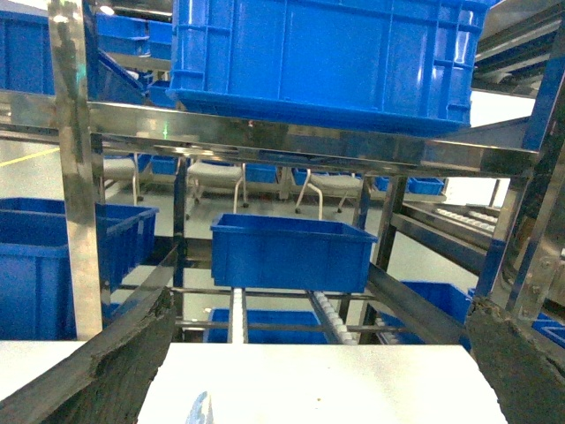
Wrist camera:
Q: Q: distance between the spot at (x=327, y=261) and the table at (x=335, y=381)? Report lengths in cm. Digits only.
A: 52.0
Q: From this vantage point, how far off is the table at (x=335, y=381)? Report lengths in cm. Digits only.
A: 52.0
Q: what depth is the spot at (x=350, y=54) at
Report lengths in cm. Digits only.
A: 45.3
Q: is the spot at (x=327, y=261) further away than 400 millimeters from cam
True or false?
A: true
